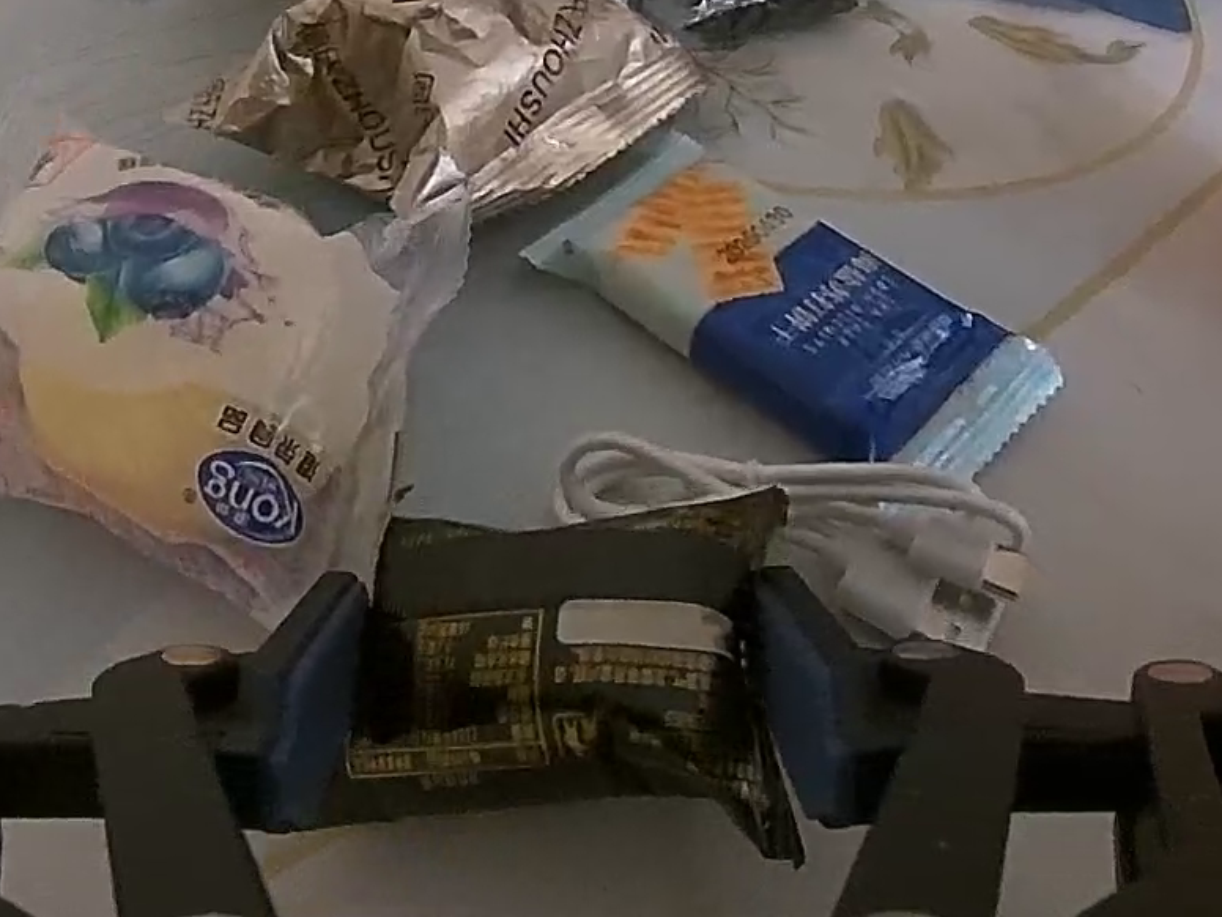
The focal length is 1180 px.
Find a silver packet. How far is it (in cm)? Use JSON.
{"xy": [460, 87], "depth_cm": 22.1}
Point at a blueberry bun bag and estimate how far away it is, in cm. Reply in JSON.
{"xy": [145, 355], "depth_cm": 16.8}
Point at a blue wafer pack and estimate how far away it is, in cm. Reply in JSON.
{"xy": [807, 315], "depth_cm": 20.8}
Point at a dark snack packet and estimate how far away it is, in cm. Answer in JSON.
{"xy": [570, 670], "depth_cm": 12.9}
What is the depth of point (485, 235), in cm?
24.7
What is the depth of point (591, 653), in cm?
13.0
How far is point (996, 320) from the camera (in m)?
0.23
